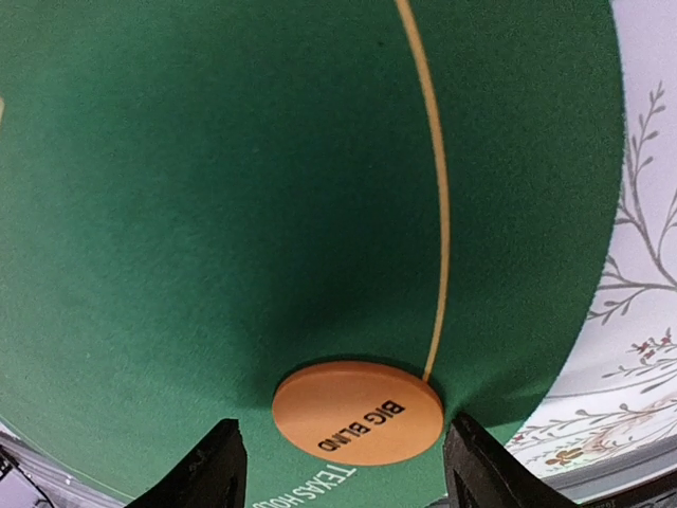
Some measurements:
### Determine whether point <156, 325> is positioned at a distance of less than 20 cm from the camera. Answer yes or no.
Yes.

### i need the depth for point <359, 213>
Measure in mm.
Looks like 66 mm.

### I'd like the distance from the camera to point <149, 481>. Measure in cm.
Depth: 16.3 cm.

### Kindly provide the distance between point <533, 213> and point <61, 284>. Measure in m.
0.127 m

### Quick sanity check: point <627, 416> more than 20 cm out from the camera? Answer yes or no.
No.

